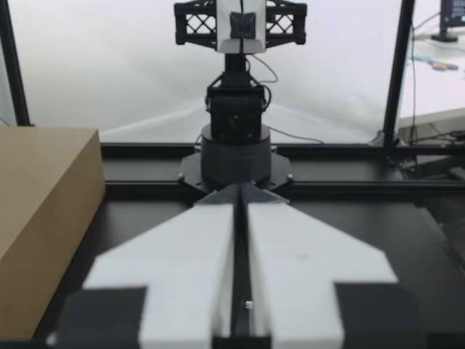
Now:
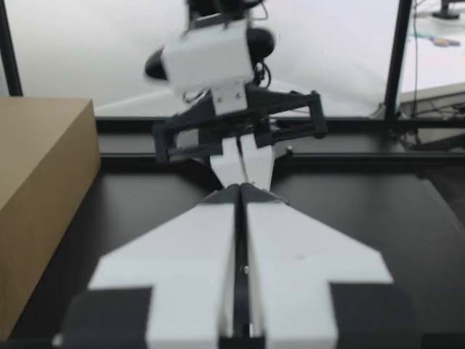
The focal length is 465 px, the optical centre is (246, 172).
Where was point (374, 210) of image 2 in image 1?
[372, 240]
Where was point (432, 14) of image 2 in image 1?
[431, 37]
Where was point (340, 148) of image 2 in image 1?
[339, 176]
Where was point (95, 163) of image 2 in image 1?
[100, 191]
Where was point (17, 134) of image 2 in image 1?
[25, 166]
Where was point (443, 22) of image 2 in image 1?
[442, 45]
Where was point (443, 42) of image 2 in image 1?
[441, 66]
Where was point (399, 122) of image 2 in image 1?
[398, 149]
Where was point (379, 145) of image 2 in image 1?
[378, 173]
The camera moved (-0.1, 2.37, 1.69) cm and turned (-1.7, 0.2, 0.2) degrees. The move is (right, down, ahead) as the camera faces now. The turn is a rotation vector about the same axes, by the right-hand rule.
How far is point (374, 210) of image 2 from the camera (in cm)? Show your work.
Same point in image 1: (372, 240)
Lens distortion: small
With the camera's turn undone = (372, 240) rotated by (1.7, -0.2, -0.2) degrees = (370, 225)
Disparity in y = 225 - 210 = 15 px
Pixels from centre = 225 - 172 = 53 px
Depth = (focal length * move down - pixels from centre * move ahead) / disparity = (465 * 2.37 - 53 * 1.69) / 15 = (1102.05 - 89.57) / 15 = 1012.48 / 15 = 67.5 cm
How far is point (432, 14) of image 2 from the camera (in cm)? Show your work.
Same point in image 1: (431, 37)
Lens distortion: small
With the camera's turn undone = (431, 37) rotated by (1.7, -0.2, -0.2) degrees = (430, 21)
Disparity in y = 21 - 14 = 7 px, too small to triangulate
Depth: about 181.8 cm
